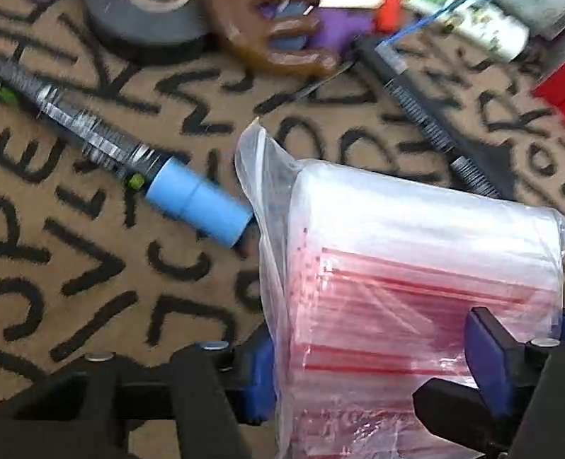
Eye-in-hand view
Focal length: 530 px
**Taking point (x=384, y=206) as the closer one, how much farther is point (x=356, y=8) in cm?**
9.9 centimetres

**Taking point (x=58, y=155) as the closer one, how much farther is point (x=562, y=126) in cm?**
8.4 centimetres

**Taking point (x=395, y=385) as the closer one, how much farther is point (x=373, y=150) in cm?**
10.3 centimetres

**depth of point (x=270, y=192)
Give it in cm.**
14.9 centimetres

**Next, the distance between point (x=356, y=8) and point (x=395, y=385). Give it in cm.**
18.7 centimetres

